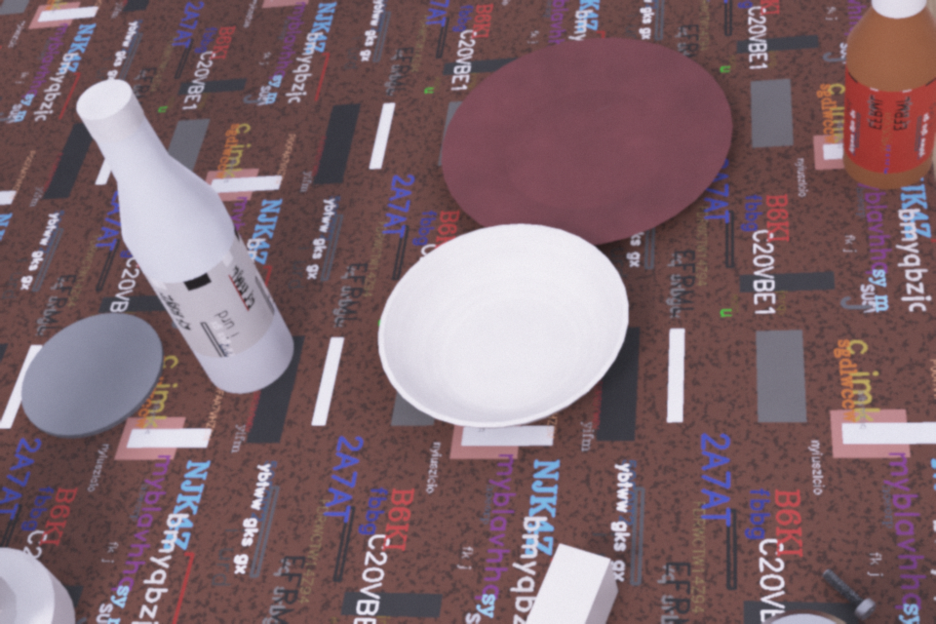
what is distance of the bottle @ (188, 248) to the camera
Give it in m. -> About 0.722 m.
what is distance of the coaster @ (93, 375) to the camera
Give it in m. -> About 0.858 m.
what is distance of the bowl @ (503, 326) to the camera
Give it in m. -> About 0.813 m.
